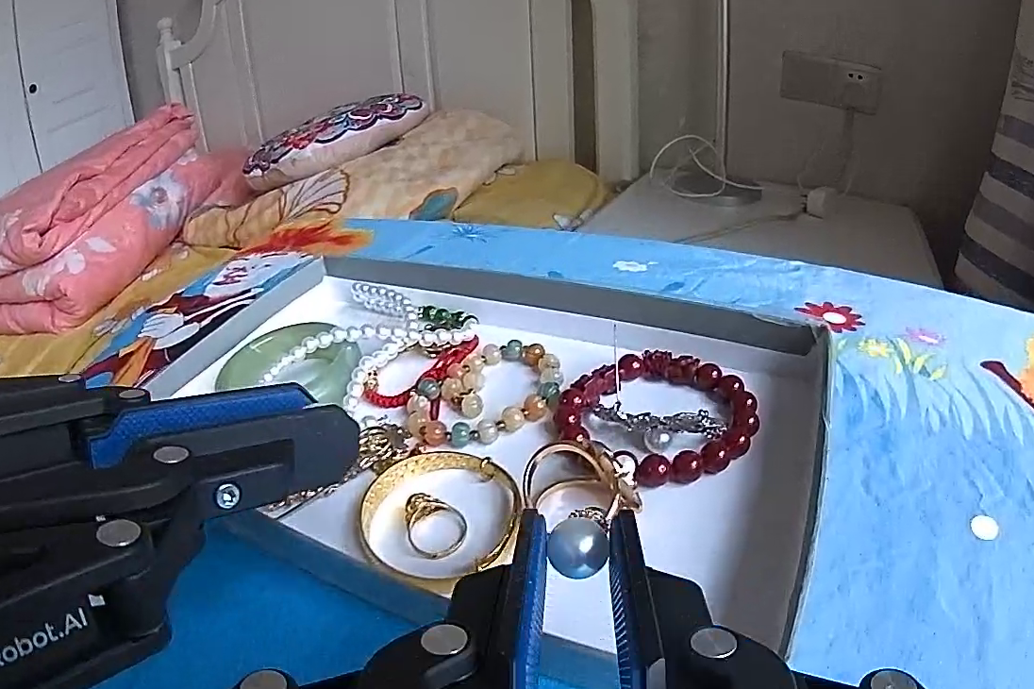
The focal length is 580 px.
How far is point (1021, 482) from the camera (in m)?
0.197
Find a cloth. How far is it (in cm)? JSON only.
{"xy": [541, 192], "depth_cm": 93.8}
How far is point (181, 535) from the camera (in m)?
0.076
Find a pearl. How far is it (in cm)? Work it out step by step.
Position in the image: (577, 546)
Opposite edges: (578, 517), (578, 579)
Apparent size = 579 - 517 = 62 px
Actual size ≈ 1.4 cm
Distance from the camera = focal length * actual size / apparent size = 580 * 1.4 / 62 = 13.1 cm
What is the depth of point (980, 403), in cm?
24.1
